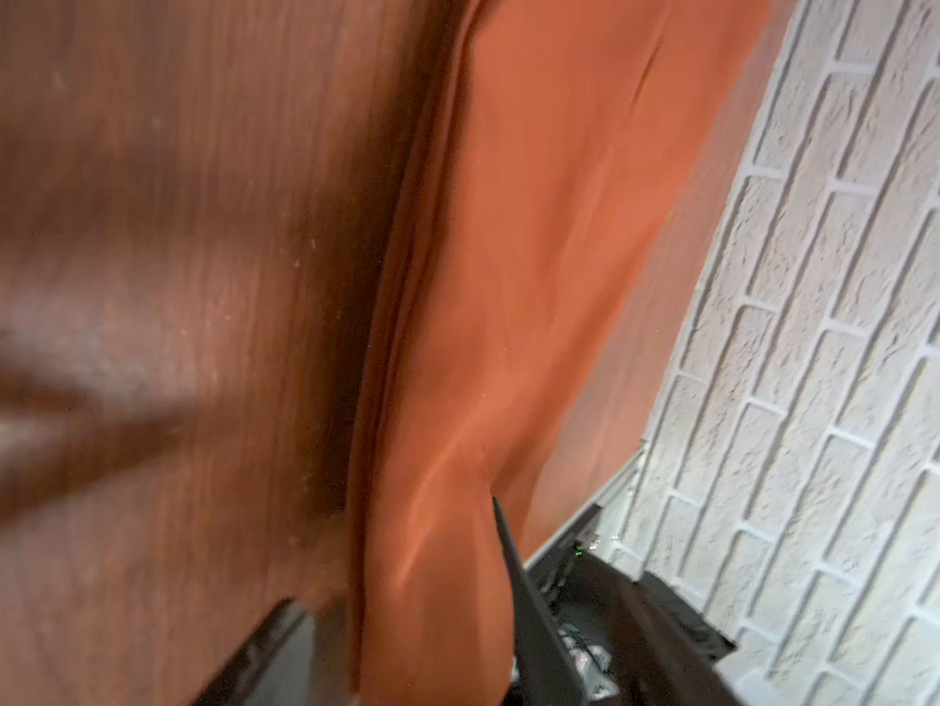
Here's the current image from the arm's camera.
Own-frame vertical TCP shift toward the plain rust-orange cloth skirt:
up
sideways alignment to the plain rust-orange cloth skirt:
right by 0.05 m
